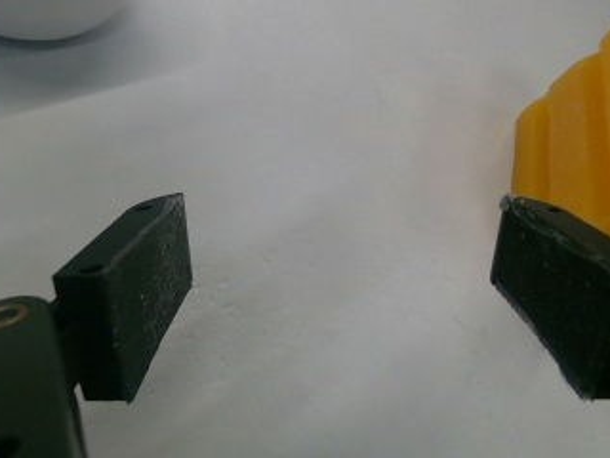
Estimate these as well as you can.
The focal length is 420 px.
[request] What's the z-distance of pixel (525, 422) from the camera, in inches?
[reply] Pixel (525, 422) lies at roughly 6.2in from the camera.
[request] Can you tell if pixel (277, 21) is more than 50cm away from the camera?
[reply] no
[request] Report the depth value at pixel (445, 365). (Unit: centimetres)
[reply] From the viewpoint of this photo, pixel (445, 365) is 15.8cm away.
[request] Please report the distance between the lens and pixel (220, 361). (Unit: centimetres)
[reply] The distance from the camera to pixel (220, 361) is 13.7cm.
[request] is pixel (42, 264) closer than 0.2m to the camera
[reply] yes
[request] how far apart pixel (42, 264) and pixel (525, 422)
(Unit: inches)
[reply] The vector from pixel (42, 264) to pixel (525, 422) has a length of 7.2in.
